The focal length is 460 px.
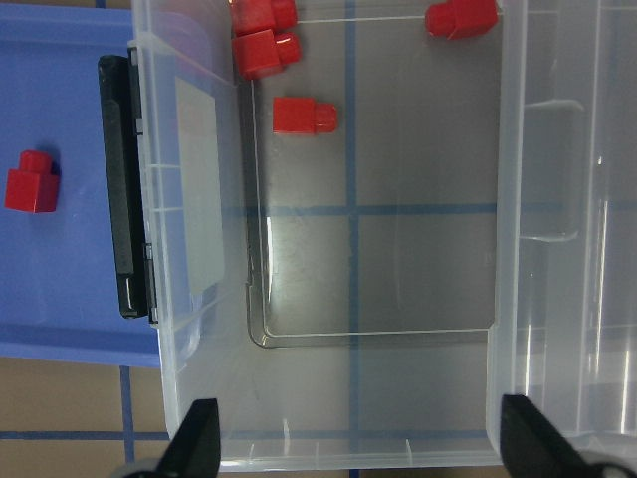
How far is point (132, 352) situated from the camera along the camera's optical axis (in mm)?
465

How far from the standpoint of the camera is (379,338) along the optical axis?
47.6cm

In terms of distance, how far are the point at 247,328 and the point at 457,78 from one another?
32.3 centimetres

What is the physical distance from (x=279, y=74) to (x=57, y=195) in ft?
0.84

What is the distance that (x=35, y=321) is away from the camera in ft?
1.58

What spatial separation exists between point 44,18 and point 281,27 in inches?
8.75

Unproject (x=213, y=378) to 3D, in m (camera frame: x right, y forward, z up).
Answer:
(-0.089, 0.383, -0.114)

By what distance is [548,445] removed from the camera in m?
0.11

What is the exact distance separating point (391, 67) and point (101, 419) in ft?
1.55

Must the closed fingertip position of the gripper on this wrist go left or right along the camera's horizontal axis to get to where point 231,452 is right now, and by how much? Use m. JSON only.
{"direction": "left", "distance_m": 0.074}

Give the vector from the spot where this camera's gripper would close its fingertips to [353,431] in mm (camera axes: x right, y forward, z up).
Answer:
(22, 329, -145)

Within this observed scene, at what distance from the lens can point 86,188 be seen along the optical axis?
46.5 cm

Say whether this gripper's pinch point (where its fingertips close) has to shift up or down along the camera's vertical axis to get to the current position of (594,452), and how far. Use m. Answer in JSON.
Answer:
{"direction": "down", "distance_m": 0.101}

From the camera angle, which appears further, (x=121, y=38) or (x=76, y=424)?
(x=76, y=424)

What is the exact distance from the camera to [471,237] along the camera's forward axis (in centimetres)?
46.2

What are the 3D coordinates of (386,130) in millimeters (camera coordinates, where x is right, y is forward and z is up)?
(64, 451, 107)

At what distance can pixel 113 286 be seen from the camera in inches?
18.72

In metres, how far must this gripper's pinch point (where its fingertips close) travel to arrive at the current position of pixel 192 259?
0.21

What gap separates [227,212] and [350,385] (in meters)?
0.22

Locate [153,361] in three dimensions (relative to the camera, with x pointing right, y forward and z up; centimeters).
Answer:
(-16.8, 46.3, -12.1)

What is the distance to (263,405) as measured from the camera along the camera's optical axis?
48.7cm

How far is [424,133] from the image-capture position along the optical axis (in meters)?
0.45

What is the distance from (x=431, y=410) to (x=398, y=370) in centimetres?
5.6
